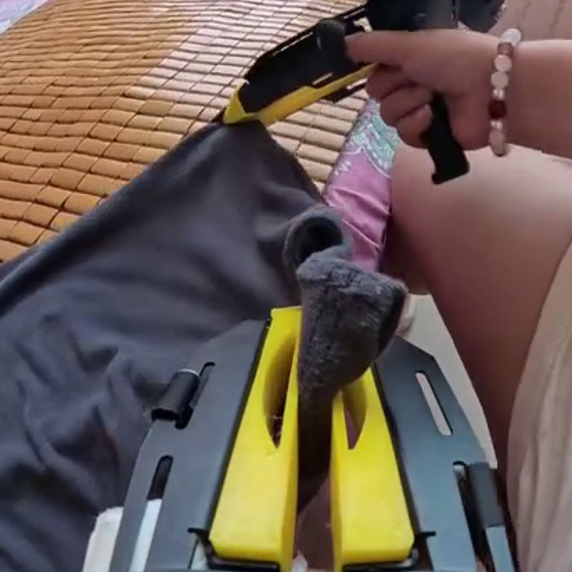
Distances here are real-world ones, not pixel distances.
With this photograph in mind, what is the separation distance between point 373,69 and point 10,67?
0.661 meters

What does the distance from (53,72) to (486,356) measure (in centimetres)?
66.7

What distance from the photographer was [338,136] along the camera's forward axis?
37.3cm

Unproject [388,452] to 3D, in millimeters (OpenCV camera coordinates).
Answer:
(20, 34, 73)

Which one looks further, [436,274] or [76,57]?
[76,57]

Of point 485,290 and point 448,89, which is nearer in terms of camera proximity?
point 448,89

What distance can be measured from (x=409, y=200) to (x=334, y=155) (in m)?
0.083

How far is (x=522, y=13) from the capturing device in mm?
1111

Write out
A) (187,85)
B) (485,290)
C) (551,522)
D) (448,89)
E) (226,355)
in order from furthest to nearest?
(187,85), (485,290), (448,89), (551,522), (226,355)

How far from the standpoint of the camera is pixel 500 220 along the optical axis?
24.3 centimetres

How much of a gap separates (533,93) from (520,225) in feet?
0.299

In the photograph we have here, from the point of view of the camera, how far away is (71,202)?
343mm

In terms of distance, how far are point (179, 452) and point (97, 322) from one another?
22.1 cm

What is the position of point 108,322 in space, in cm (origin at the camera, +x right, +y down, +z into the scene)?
(-12.7, 2.4, 26.3)

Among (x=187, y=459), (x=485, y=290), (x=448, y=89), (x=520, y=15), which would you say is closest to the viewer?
(x=187, y=459)

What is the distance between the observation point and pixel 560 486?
0.512 feet

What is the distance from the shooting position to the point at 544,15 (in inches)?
42.31

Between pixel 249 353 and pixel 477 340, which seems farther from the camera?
pixel 477 340

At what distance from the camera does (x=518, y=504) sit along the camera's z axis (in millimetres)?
184

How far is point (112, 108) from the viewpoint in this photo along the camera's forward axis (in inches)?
16.34

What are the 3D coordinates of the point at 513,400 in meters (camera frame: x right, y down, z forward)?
(0.146, 0.074, 0.217)

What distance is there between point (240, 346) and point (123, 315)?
0.195m

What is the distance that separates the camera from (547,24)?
1.097m
